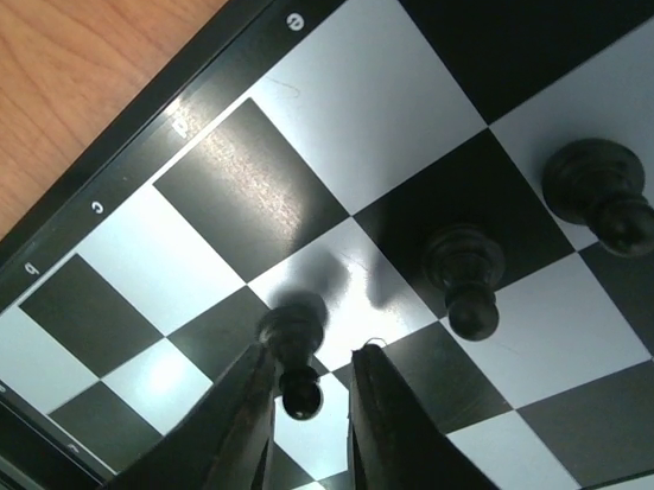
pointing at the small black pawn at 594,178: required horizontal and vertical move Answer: 44 mm to the right / 43 mm up
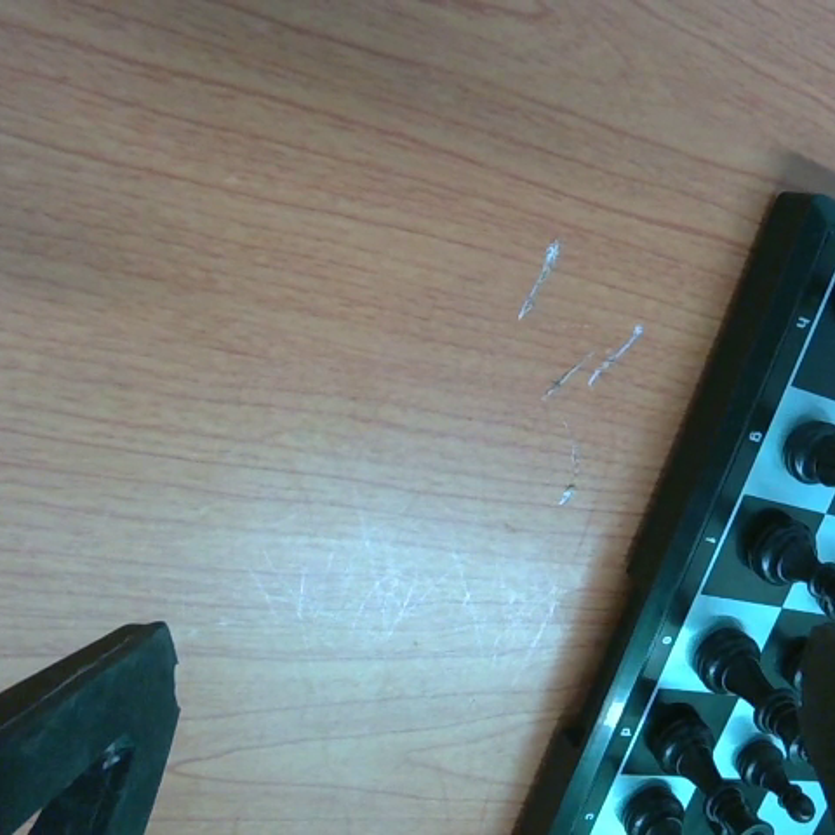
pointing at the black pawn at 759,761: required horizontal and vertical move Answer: 86 mm to the right / 117 mm down
